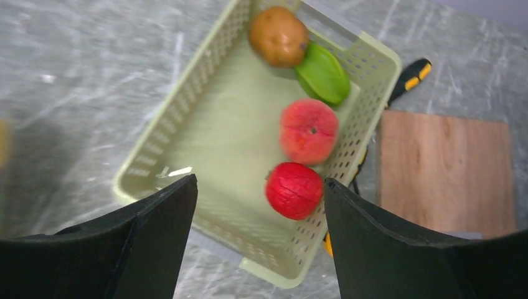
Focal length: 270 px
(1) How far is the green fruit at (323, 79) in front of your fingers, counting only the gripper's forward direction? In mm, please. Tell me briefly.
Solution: About 205 mm along the axis.
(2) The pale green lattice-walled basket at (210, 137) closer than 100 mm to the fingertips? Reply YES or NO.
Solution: NO.
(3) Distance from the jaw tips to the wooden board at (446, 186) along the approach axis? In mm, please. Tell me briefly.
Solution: Approx. 129 mm.
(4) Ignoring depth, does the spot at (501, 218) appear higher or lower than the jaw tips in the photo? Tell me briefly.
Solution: The spot at (501, 218) is lower in the photo.
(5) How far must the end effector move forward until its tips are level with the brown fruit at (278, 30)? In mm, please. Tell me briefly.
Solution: 223 mm more.
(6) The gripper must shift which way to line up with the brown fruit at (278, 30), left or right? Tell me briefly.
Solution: Going by the photo, right.
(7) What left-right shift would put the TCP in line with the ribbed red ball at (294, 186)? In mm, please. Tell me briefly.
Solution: Approximately 33 mm to the right.
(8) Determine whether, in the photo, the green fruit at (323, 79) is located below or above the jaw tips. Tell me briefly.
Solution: In the photo, the green fruit at (323, 79) is above the jaw tips.
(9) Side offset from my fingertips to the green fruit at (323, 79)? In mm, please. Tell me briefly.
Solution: 74 mm to the right or so.
